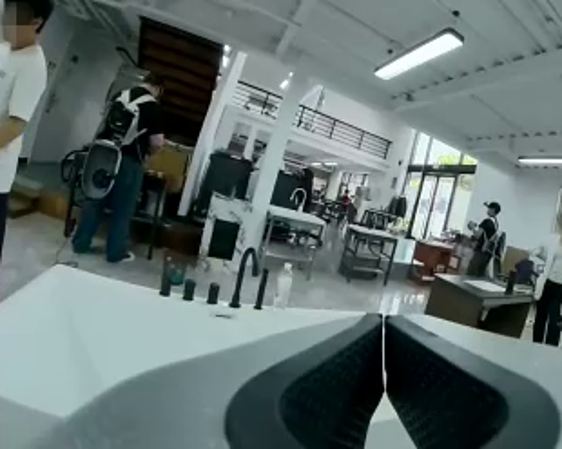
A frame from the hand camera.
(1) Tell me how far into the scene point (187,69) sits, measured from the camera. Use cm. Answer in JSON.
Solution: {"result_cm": 373.5}
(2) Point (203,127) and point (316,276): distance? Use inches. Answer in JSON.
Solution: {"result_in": 95.4}
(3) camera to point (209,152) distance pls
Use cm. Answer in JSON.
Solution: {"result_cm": 394.8}
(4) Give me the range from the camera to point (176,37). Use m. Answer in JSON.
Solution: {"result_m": 3.297}
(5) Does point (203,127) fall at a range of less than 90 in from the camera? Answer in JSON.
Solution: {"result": false}
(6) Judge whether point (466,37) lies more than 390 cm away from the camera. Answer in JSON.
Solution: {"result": false}
